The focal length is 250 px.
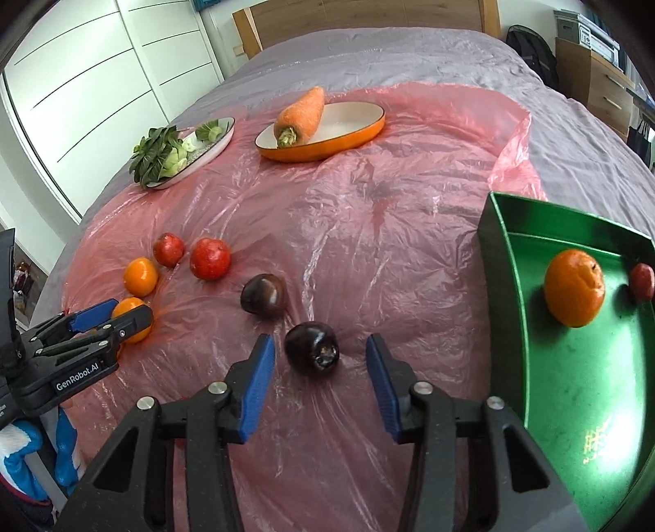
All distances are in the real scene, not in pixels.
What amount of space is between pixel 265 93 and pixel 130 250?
1.621ft

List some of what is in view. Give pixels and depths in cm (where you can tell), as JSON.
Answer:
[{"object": "dark plum", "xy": [312, 347], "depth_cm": 11.4}, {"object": "orange fruit", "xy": [574, 288]}, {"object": "green tray", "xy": [497, 262], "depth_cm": 11.1}]

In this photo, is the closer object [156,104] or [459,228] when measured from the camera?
[459,228]

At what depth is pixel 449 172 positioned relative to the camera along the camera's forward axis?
7.01 inches

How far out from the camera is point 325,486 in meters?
0.086

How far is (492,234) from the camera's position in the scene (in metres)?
0.120

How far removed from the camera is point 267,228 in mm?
186

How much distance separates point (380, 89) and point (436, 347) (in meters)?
0.360

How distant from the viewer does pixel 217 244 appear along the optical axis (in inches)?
6.94

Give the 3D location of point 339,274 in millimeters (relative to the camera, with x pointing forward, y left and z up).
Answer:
(148, -12, 0)

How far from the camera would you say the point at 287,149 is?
0.791 ft

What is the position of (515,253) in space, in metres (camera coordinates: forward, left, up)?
(0.132, -0.131, 0.014)

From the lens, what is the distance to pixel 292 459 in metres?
0.097

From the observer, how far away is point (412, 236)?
152 mm

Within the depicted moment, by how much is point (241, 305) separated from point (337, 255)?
2.61 inches

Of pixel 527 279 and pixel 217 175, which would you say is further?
pixel 217 175

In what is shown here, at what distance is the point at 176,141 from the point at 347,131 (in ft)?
0.949

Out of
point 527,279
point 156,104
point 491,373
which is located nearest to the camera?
point 491,373
